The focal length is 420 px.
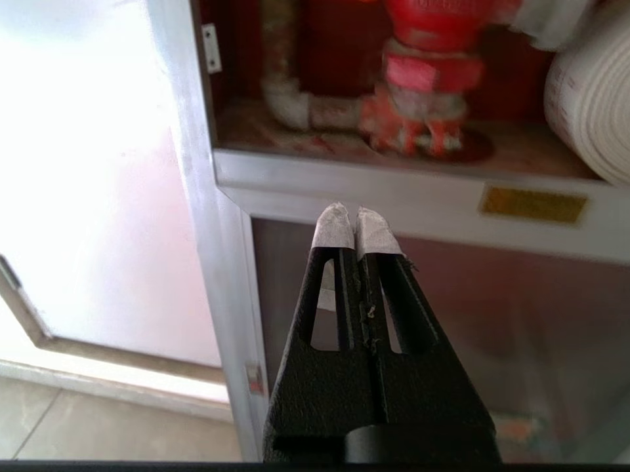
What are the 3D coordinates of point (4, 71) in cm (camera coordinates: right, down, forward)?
(-48.0, -25.5, 65.7)

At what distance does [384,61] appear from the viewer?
0.40 m

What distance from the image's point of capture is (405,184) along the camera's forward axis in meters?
0.40

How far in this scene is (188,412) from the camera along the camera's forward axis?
118.7 cm

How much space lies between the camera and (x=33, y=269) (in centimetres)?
97.1

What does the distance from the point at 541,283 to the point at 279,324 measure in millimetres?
323

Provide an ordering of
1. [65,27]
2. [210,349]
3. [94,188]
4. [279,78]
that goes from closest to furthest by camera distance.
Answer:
1. [279,78]
2. [65,27]
3. [94,188]
4. [210,349]

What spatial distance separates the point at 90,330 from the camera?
109.5 centimetres

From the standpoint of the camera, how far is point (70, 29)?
1.953 ft

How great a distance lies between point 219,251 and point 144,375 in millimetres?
793

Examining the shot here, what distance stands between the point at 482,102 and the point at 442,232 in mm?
183

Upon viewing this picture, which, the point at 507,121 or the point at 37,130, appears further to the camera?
the point at 37,130

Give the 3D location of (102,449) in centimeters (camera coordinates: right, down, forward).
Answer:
(-55.8, 56.1, 111.6)

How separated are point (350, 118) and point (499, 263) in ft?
0.70

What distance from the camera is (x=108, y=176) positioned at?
752 mm

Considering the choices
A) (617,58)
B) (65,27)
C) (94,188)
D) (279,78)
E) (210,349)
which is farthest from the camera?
(210,349)

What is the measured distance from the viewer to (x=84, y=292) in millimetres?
990

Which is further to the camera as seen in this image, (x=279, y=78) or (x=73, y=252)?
(x=73, y=252)

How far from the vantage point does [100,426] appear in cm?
116.4

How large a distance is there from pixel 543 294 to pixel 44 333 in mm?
1205

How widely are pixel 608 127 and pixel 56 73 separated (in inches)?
28.23

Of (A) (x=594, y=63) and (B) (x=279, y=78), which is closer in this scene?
(A) (x=594, y=63)

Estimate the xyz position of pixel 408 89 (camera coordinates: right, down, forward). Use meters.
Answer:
(0.085, -0.134, 0.390)
